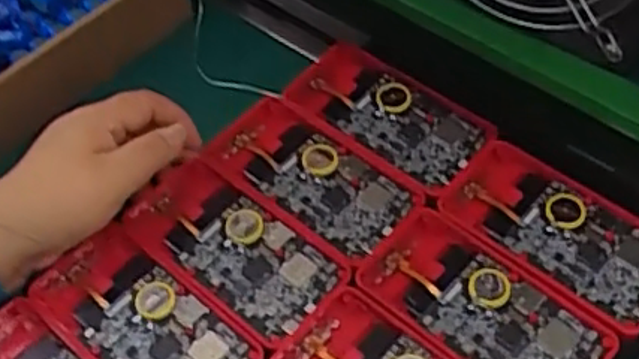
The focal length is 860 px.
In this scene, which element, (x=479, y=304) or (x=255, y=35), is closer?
(x=479, y=304)

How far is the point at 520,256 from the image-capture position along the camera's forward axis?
17.48 inches

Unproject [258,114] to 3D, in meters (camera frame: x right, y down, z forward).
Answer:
(-0.037, -0.039, 0.516)

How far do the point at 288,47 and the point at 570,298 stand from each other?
26.1cm

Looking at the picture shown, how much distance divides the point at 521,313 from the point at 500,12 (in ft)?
0.486

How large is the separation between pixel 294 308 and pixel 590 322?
0.146m

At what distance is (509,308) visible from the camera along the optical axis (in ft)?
1.394

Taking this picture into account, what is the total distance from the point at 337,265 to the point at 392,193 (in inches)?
2.21

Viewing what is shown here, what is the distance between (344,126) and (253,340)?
0.467 feet

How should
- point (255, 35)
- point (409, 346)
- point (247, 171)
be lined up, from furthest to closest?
point (255, 35)
point (247, 171)
point (409, 346)

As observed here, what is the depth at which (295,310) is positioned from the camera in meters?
0.439

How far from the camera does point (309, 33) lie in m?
0.579

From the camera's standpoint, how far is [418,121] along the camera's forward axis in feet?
1.641

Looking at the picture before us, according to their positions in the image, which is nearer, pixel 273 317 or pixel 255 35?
pixel 273 317

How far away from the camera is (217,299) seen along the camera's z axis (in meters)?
0.443

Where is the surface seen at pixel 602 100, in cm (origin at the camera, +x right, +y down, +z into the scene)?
(12.8, -3.5, 38.7)

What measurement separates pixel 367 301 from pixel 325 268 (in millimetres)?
29

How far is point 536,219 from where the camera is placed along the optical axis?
0.453 m

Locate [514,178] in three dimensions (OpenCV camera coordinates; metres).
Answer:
(0.107, 0.000, 0.471)

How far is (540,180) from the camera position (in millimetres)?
466

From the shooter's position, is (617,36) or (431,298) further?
(431,298)

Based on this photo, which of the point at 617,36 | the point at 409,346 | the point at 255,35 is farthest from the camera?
the point at 255,35

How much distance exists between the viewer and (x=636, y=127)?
1.263ft
